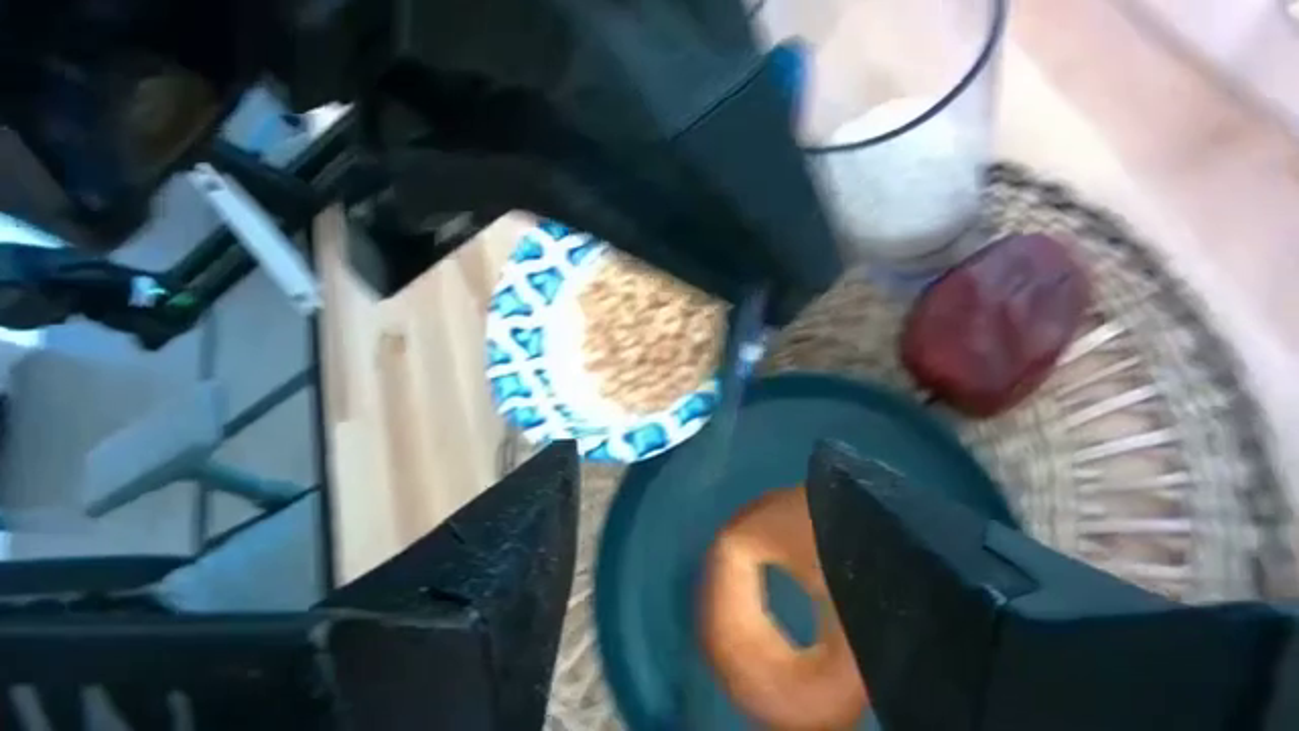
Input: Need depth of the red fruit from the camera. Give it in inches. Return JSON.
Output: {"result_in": 9.8}
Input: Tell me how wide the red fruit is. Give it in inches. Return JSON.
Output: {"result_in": 2.1}
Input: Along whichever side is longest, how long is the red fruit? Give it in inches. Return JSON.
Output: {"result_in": 2.9}
